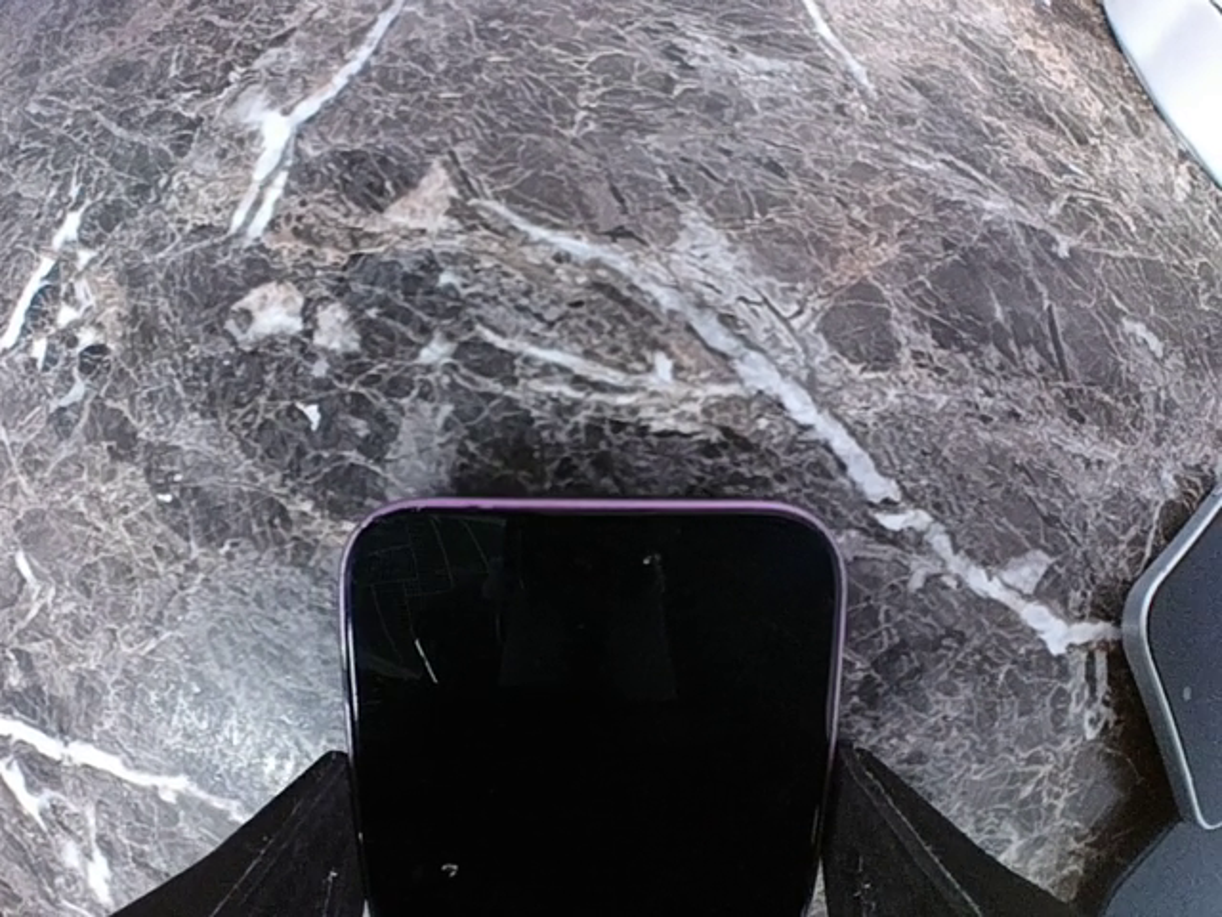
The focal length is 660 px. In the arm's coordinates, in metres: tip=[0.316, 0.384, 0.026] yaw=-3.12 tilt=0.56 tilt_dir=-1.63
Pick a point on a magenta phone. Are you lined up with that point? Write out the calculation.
Magenta phone: pixel (592, 686)
Where the gripper would land: (595, 793)
Error right in the image ~ -0.001 m
Error up in the image ~ 0.019 m
Image right, in the arm's axes = (cos(yaw), sin(yaw)) = (cos(-3.12), sin(-3.12)) = (-1.000, -0.022)
Image up, in the arm's axes = (-sin(yaw), cos(yaw)) = (0.022, -1.000)
Move = error right * image right + error up * image up = -0.001 * (-1.000, -0.022) + 0.019 * (0.022, -1.000) = (0.001, -0.019) m
Goal = tip + move = (0.316, 0.384) + (0.001, -0.019) = (0.317, 0.365) m
Length of the move = sqrt(0.001**2 + (-0.019)**2) = 0.019 m
Lined up (within 0.02 m)? 0.019 < 0.02, so yes
